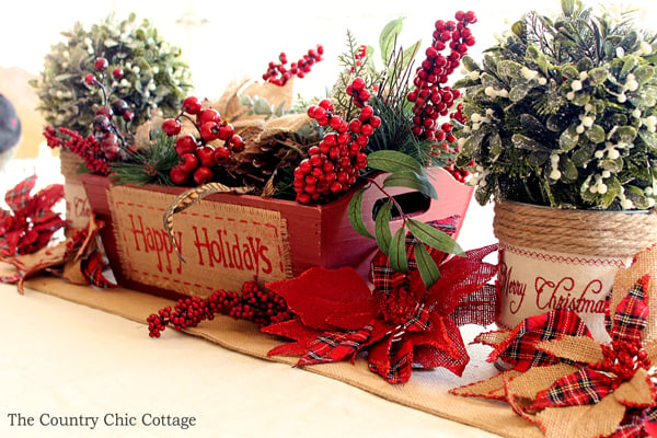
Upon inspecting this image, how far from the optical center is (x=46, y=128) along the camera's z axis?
91cm

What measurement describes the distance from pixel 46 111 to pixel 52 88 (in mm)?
52

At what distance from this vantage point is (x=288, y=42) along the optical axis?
7.50ft

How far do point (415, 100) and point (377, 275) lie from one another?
202 mm

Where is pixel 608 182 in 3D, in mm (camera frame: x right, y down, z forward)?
(244, -32, 498)

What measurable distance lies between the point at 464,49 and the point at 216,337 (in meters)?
0.43

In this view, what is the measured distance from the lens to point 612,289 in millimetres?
511

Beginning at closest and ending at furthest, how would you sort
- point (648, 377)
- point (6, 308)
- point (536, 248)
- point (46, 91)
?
point (648, 377) < point (536, 248) < point (6, 308) < point (46, 91)

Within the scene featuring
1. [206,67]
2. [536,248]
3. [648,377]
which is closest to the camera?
[648,377]

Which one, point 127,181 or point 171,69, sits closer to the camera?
point 127,181

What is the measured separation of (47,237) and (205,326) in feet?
1.54

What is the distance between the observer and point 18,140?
1646 millimetres

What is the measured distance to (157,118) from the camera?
850mm

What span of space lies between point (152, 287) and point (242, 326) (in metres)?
0.22

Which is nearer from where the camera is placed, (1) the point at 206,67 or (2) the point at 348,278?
(2) the point at 348,278

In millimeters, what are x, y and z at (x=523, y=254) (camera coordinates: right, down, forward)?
(192, 35, 560)

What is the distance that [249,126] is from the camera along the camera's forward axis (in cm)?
81

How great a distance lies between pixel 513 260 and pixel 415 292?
0.11 m

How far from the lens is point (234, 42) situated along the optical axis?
2602mm

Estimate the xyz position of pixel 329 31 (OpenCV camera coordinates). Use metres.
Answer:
(0.00, -0.69, 2.10)

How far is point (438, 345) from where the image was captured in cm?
56

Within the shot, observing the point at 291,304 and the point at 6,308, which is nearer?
the point at 291,304

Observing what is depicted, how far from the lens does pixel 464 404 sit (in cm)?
51
